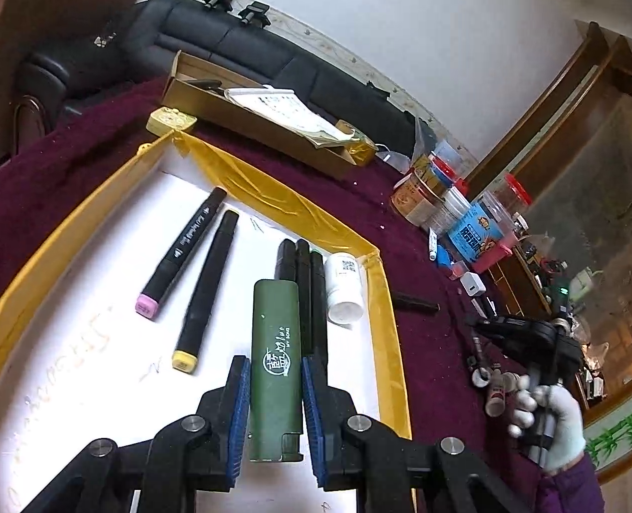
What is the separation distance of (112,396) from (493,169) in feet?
6.549

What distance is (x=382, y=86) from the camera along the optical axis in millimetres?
1553

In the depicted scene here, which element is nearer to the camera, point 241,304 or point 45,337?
point 45,337

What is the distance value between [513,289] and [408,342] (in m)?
1.117

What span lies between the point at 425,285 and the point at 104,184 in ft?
1.380

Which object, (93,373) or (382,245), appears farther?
(382,245)

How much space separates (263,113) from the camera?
1.323 feet

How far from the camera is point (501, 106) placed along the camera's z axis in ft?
5.145

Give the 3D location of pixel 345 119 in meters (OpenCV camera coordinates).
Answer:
(0.166, -0.696, 1.458)

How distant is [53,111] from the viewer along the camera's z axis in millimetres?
718

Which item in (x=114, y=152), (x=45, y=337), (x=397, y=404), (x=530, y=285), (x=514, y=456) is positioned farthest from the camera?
(x=530, y=285)

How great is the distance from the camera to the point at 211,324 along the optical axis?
17.6 cm

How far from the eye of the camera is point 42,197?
0.145 meters

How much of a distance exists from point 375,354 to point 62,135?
33.2 cm

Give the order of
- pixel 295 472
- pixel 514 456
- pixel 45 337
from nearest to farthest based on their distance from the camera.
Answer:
1. pixel 45 337
2. pixel 295 472
3. pixel 514 456

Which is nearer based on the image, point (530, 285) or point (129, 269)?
point (129, 269)

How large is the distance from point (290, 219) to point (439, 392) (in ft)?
0.789

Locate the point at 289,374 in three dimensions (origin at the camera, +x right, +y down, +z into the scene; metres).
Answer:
(-0.009, 0.045, 0.112)

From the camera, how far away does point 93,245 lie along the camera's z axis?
0.154 m

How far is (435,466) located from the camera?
63 mm

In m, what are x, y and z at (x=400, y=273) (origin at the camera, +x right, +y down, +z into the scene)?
(0.115, 0.021, 0.408)

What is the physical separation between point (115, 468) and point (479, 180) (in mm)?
1999

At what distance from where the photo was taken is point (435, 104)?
1.616 metres
